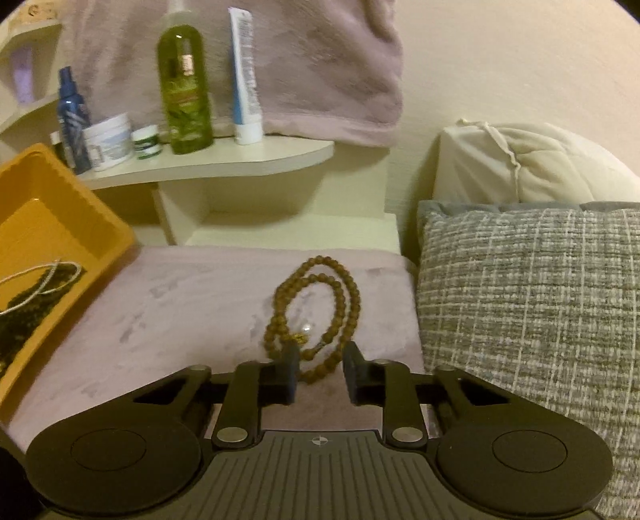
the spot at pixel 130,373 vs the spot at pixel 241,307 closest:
the spot at pixel 130,373
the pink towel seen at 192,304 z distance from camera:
0.234 m
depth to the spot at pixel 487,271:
0.162 m
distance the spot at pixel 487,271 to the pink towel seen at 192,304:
0.222 m
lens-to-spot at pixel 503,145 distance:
0.205 m
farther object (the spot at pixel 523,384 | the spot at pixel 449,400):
the spot at pixel 523,384
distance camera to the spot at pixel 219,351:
0.199 m
